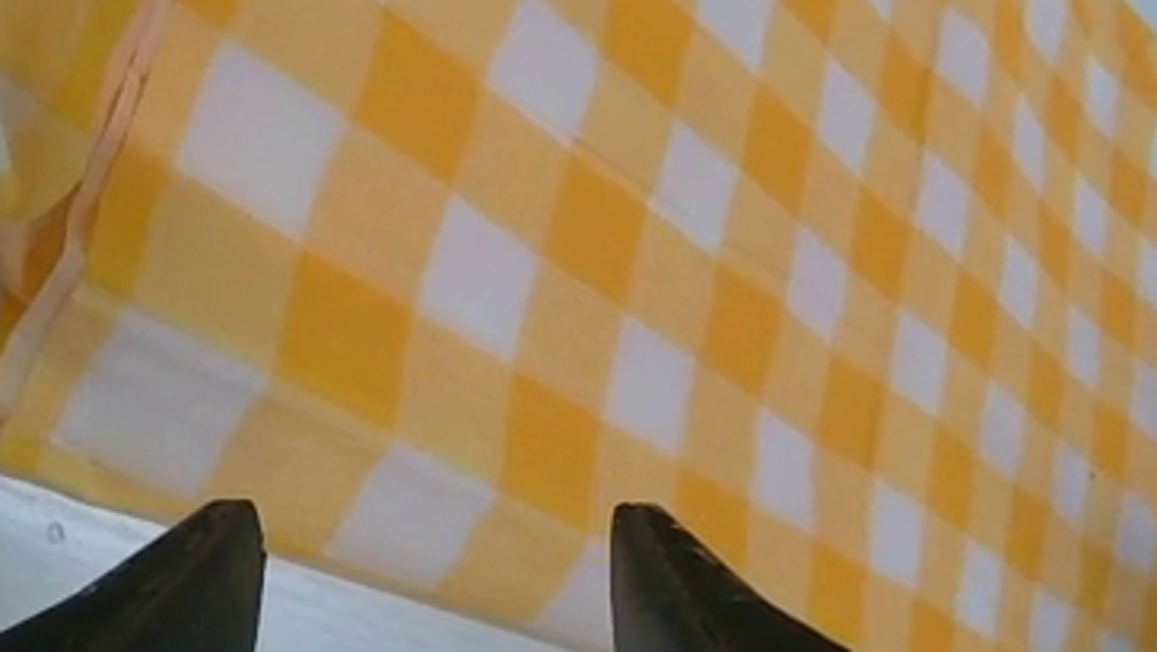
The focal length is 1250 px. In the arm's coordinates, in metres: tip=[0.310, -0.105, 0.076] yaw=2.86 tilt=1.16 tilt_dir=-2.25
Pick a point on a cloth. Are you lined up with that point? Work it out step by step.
Cloth: pixel (503, 77)
Going straight down, the gripper lands at: (170, 536)
Gap right in the picture ≈ 0.063 m
Gap up in the picture ≈ 0.090 m
Picture right, in the arm's axes = (cos(yaw), sin(yaw)) = (cos(2.86), sin(2.86)) = (-0.961, 0.278)
Picture up, in the arm's axes = (-sin(yaw), cos(yaw)) = (-0.278, -0.961)
Move = gap right × picture right + gap up × picture up = 0.063 × (-0.961, 0.278) + 0.090 × (-0.278, -0.961) = (-0.086, -0.069) m
New position = tip + move = (0.310, -0.105) + (-0.086, -0.069) = (0.224, -0.174) m
Distance to move = √((-0.086)² + (-0.069)²) = 0.110 m
Lined up (within 0.02 m)? 0.110 ≥ 0.02, so no
